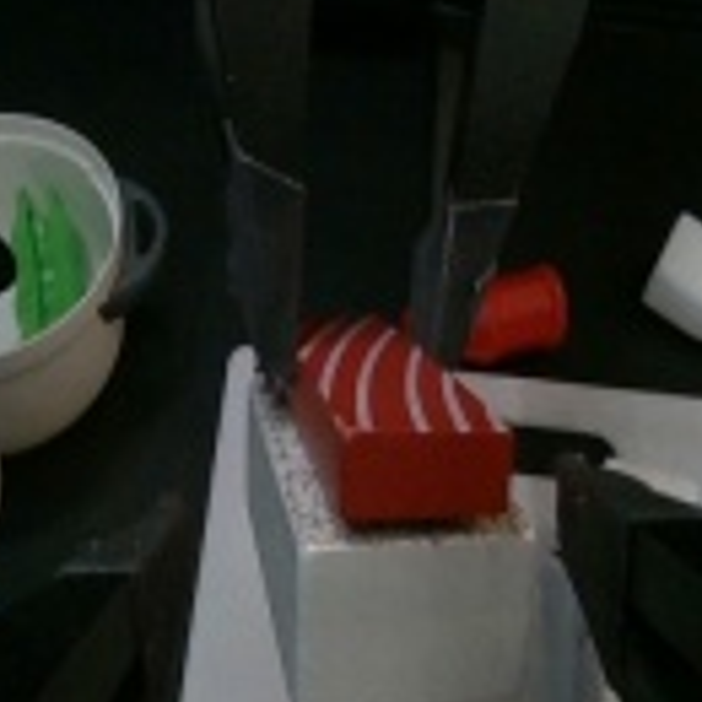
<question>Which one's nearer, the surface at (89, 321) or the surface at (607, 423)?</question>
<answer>the surface at (89, 321)</answer>
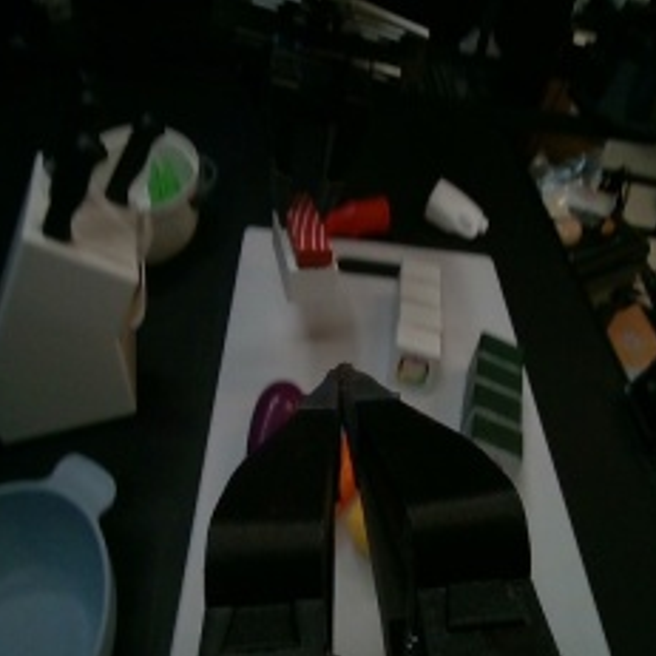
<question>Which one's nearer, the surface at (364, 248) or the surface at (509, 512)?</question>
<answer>the surface at (509, 512)</answer>
